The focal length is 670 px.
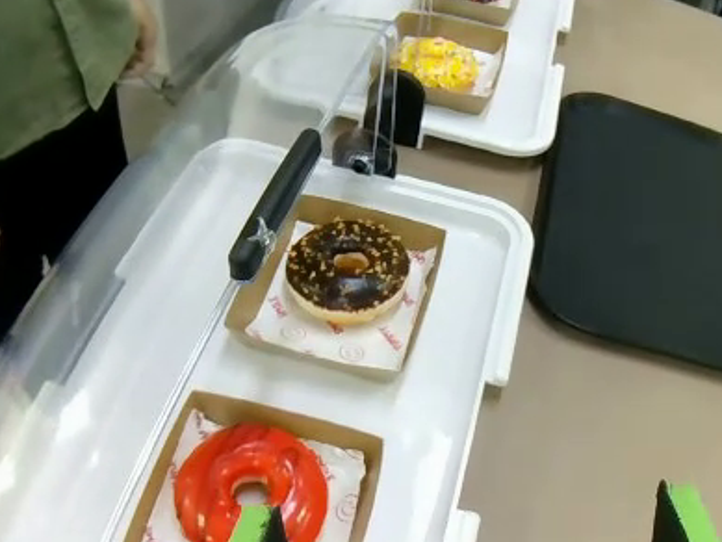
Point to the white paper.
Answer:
[385,333]

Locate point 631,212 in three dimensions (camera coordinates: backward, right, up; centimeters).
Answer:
(-61.2, 26.0, 5.9)

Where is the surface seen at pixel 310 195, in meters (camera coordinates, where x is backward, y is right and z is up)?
(-0.547, -0.041, 0.061)

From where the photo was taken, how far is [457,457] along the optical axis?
17.16 inches

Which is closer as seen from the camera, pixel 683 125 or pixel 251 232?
pixel 251 232

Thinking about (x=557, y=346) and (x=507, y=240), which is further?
(x=507, y=240)

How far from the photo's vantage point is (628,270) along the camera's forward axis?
1.847ft

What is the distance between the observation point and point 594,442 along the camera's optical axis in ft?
1.483

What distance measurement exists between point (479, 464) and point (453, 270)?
0.169 metres

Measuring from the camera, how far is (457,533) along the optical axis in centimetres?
38.4

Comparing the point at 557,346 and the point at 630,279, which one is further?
the point at 630,279

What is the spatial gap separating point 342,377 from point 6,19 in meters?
0.471

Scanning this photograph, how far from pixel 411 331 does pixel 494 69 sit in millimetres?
377

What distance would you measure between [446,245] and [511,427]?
0.559 feet

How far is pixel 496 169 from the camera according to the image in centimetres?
63.6

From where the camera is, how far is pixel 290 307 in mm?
505

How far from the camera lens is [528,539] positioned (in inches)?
15.92

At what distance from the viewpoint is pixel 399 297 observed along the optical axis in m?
0.507
